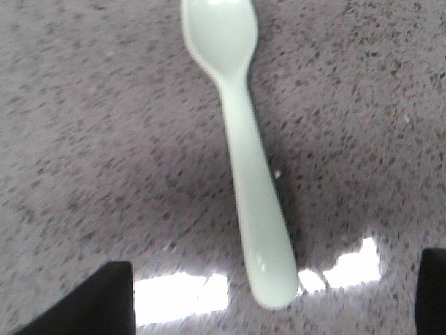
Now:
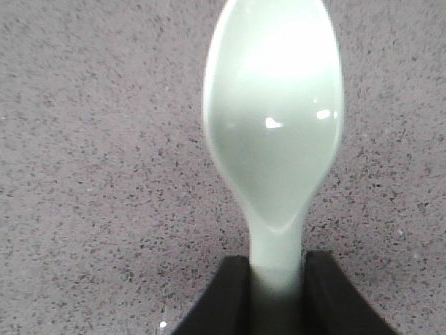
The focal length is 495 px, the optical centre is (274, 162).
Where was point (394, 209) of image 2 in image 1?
[397, 87]
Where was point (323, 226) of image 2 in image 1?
[298, 119]
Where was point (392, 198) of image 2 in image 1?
[394, 71]
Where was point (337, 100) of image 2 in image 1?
moved
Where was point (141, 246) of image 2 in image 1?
[43, 167]
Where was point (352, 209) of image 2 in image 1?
[338, 91]
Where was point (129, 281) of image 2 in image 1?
[33, 216]
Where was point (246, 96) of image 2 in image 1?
moved
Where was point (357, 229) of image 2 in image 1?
[346, 119]
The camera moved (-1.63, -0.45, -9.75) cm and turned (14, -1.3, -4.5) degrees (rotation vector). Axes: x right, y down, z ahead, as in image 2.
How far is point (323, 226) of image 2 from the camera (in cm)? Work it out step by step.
Same point in image 1: (298, 119)
Lens distortion: small
Without the rotation = (298, 119) rotated by (-14, 1.3, 4.5) degrees = (308, 243)
Shift in y = 243 - 226 = 17 px
Pixels from centre = 243 - 162 = 81 px
Depth = (focal length × move down - pixels from centre × move ahead) / shift = (495 × (-0.45) - 81 × (-9.75)) / 17 = (-222.75 - (-789.75)) / 17 = 567 / 17 = 33.4 cm
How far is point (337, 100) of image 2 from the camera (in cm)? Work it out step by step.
Same point in image 1: it moved, so can't triangulate
Depth ≈ 11.3 cm
